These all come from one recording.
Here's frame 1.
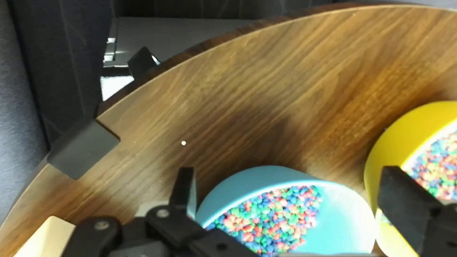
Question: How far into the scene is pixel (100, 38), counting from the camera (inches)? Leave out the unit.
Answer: 46.1

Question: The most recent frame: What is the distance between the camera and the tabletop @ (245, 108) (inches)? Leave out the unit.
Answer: 11.0

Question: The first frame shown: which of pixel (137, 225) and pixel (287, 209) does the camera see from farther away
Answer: pixel (287, 209)

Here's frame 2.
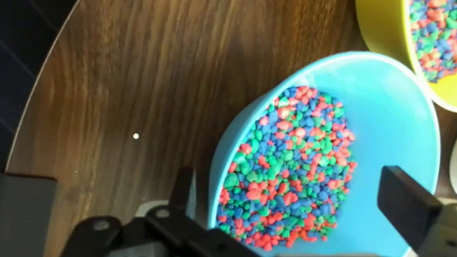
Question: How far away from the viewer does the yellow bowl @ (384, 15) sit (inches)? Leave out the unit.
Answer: 8.5

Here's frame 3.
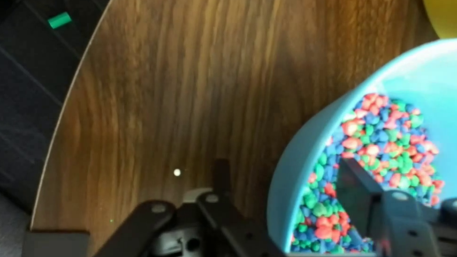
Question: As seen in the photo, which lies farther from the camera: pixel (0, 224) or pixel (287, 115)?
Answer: pixel (0, 224)

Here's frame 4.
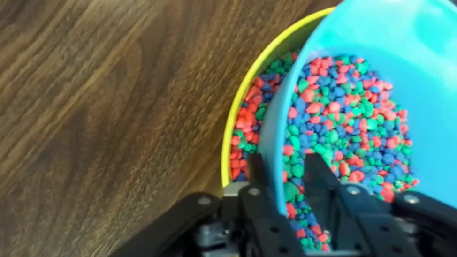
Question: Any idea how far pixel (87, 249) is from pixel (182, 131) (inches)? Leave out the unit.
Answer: 3.8

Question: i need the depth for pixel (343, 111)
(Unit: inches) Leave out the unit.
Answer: 8.7

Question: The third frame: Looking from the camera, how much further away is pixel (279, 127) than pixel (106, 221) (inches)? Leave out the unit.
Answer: 1.2

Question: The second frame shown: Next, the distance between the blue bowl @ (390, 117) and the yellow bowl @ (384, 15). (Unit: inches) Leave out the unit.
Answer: 2.7

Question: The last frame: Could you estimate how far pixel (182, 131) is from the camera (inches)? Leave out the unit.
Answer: 9.1

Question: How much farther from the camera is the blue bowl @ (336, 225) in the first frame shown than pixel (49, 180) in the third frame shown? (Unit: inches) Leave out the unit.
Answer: 6.8

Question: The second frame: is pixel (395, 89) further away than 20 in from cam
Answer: no

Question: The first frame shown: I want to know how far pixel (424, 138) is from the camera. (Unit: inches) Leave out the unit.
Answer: 10.5

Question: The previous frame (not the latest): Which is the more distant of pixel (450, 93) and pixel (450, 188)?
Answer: pixel (450, 188)

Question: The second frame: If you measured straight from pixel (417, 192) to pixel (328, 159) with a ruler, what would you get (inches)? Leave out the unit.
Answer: 5.0

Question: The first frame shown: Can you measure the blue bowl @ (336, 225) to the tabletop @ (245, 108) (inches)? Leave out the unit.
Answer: 5.8

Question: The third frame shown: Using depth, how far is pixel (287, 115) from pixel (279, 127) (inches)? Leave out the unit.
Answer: 0.3

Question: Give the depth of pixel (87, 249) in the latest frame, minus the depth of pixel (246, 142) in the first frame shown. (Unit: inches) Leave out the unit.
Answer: -3.1

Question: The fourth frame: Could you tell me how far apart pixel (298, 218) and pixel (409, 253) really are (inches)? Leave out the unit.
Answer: 4.6

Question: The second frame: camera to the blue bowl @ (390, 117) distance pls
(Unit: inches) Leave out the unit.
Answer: 9.4

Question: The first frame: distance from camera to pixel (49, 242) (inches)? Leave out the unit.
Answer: 10.4

